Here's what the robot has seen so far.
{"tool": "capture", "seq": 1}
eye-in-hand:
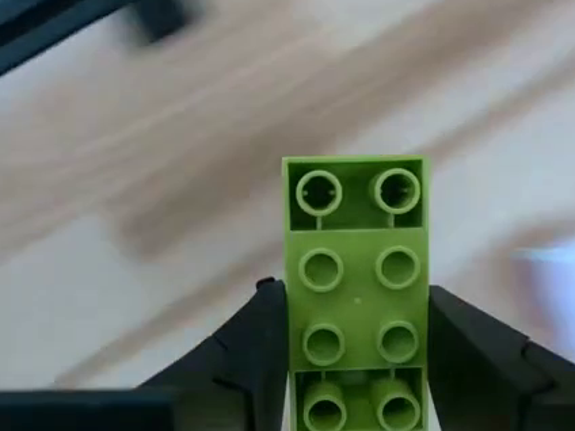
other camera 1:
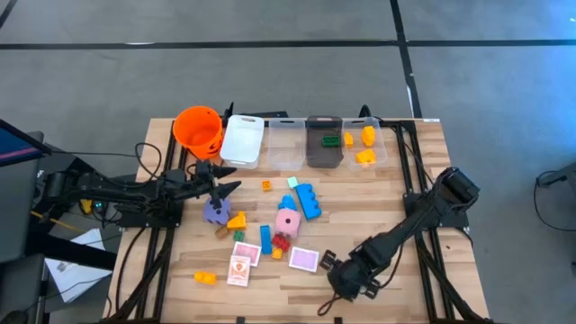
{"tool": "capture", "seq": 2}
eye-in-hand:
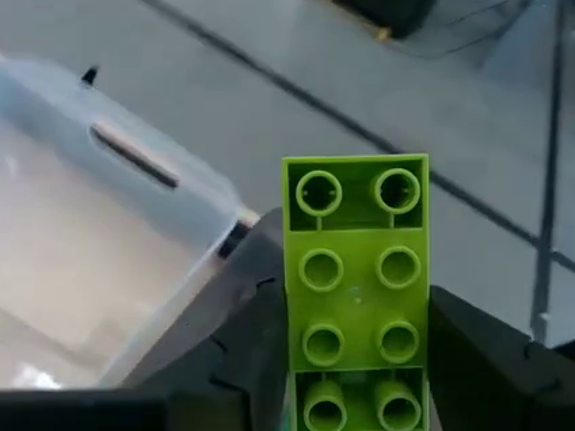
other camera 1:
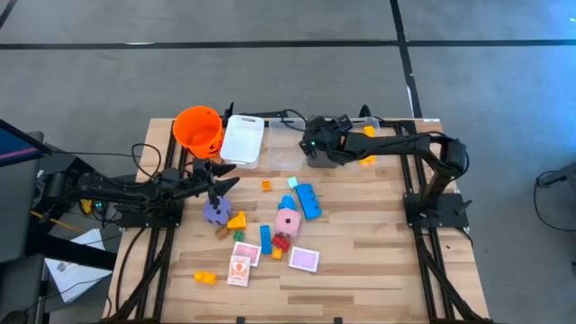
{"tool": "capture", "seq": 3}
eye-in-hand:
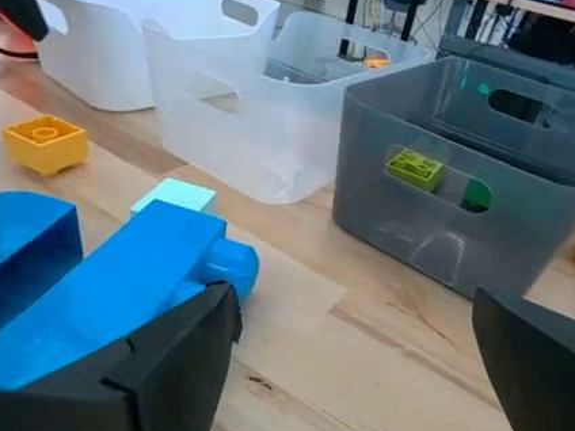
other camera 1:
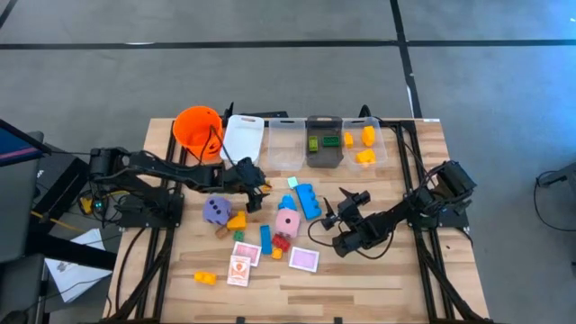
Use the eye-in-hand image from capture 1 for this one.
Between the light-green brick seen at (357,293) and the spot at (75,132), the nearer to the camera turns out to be the light-green brick seen at (357,293).
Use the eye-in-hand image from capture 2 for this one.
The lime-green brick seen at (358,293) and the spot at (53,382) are 19.2 centimetres apart.
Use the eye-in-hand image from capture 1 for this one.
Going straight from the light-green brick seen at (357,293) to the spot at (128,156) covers 10.2 centimetres.
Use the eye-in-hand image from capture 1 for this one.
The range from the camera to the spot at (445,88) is 15.8 centimetres.
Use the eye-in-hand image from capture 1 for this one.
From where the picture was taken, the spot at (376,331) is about 9.3 centimetres away.
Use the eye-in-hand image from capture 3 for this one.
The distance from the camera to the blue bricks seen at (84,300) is 15.9 centimetres.
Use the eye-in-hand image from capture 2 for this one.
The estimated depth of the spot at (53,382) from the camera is 22.0 centimetres.
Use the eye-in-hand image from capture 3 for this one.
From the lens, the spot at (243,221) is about 26.9 centimetres away.
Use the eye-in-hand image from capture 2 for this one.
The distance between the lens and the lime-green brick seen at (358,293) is 9.4 centimetres.
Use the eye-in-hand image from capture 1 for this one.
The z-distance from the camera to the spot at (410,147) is 15.8 centimetres.
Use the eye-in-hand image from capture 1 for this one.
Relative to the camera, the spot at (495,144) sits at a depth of 15.8 centimetres.
